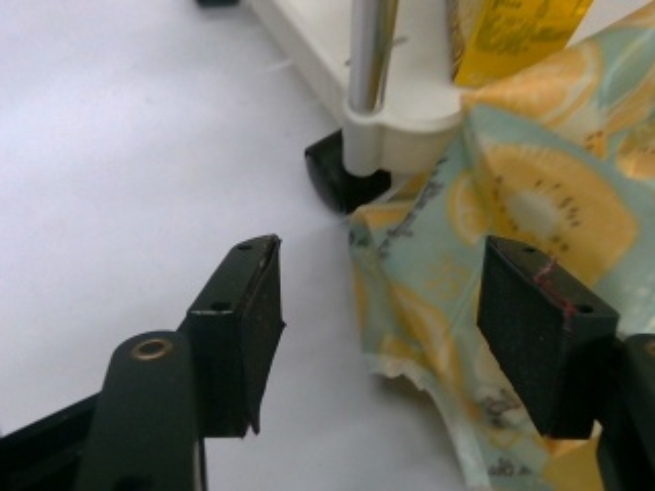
What depth would a depth sensor at the camera report for the carton at 518,25? Use a full sentence.
Answer: Measured from the camera, the carton at 518,25 is 0.167 m away.
Estimate the camera's range to the surface at 529,64. Use a full sentence.
Answer: The camera sees the surface at 529,64 at a depth of 0.182 m.
The surface at 520,391 is how far from the camera? Use a full sentence.
Answer: In this image, the depth of the surface at 520,391 is roughly 0.083 m.
